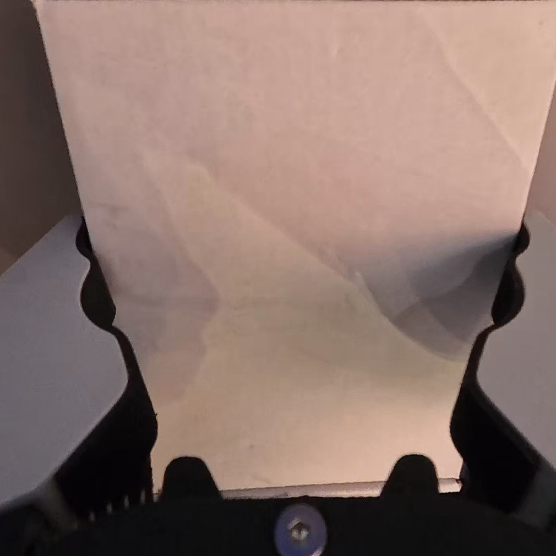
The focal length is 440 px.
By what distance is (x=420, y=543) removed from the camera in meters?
0.05

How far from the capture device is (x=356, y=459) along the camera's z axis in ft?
0.50

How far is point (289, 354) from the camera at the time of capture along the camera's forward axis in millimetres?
128

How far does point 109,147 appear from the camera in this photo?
0.10 metres

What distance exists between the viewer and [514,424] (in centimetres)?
6.7

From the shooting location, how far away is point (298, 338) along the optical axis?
0.12 metres

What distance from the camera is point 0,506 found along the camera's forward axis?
6.3 cm

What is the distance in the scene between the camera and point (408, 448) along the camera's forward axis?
150 millimetres

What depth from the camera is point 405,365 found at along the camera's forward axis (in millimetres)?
130
